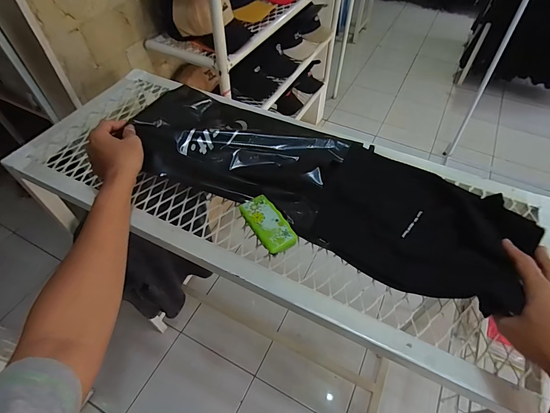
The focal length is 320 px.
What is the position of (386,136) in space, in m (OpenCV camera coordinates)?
(0.833, -0.517, 2.346)

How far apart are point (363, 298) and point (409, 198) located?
7.92 inches

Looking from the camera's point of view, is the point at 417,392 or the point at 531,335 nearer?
the point at 531,335

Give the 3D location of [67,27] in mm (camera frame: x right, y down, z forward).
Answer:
(-481, -416, 732)

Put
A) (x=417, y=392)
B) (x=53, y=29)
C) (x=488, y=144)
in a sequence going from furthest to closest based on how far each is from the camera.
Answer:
(x=488, y=144), (x=417, y=392), (x=53, y=29)

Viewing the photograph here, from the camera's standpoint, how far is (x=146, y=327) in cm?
141.1

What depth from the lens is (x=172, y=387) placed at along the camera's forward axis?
4.383 ft

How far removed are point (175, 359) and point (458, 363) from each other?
4.218 feet

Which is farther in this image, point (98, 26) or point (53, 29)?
point (98, 26)

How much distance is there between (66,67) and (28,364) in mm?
744

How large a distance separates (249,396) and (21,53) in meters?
1.397

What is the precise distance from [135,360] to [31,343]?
1.213 metres

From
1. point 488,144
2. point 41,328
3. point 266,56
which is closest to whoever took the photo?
point 41,328

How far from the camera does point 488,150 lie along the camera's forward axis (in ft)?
7.376

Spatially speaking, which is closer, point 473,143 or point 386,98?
point 473,143

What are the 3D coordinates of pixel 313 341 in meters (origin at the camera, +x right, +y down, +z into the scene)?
(0.176, 0.615, 1.437)

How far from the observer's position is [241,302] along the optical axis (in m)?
1.531

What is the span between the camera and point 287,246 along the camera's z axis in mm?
487

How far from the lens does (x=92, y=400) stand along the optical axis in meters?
1.258

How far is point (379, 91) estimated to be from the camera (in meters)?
2.610

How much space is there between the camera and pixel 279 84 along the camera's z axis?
1.275 metres

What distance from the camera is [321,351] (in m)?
1.418

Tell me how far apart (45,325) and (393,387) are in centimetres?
149.1
